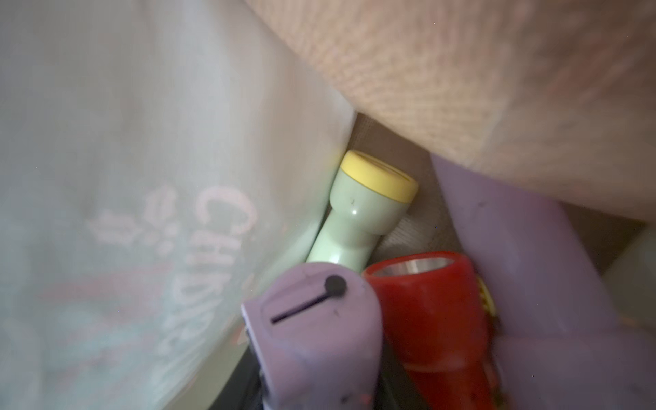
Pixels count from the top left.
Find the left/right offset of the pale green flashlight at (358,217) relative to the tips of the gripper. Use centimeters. right 2.2 centimeters
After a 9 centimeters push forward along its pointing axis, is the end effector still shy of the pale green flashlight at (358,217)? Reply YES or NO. NO
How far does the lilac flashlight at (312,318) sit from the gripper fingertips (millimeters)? 40 millimeters
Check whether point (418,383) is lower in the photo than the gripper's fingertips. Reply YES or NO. YES
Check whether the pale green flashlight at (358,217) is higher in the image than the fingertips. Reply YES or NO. YES
